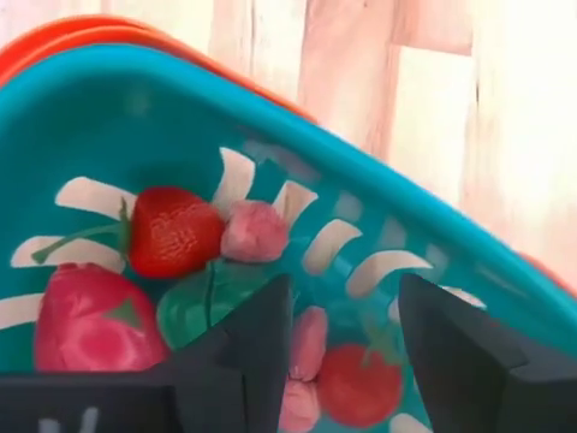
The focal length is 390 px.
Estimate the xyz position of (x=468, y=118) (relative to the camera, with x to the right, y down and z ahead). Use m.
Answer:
(0.098, -0.054, 0.206)

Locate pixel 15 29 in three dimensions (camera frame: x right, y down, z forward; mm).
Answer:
(-129, -89, 193)

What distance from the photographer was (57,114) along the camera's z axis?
0.115m

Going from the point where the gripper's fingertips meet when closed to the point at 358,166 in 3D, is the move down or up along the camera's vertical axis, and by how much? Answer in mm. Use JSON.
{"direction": "up", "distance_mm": 31}

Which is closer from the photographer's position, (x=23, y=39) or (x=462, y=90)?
(x=23, y=39)

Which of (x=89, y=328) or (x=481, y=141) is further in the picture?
(x=481, y=141)

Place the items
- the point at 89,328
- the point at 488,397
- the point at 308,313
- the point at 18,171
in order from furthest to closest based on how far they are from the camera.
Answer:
the point at 308,313
the point at 89,328
the point at 18,171
the point at 488,397

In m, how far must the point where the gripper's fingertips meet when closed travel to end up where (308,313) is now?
0.087

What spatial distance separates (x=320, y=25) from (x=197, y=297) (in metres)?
0.148

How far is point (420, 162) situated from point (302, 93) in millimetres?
72

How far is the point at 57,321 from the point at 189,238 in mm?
57

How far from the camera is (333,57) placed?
0.202 m

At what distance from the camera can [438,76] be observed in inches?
8.08

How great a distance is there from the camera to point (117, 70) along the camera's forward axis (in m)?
0.101

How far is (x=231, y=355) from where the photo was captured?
62 millimetres

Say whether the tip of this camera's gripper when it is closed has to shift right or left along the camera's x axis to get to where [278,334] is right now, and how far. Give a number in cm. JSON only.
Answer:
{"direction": "left", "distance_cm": 2.0}

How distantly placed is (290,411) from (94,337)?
92 mm

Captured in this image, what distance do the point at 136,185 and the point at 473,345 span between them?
14.7 centimetres

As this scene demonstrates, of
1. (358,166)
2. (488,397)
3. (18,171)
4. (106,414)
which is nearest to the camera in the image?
(106,414)

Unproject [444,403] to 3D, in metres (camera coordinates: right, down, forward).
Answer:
(0.032, 0.038, 0.077)

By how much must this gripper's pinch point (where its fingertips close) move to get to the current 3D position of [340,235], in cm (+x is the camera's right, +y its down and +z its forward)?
(1.0, -0.9, 9.2)

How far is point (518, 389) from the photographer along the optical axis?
0.053 meters

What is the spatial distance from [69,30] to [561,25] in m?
0.245

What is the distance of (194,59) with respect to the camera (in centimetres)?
10.0

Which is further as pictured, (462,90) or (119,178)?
(462,90)

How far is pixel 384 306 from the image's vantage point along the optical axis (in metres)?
0.198

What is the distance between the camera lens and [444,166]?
0.205 meters
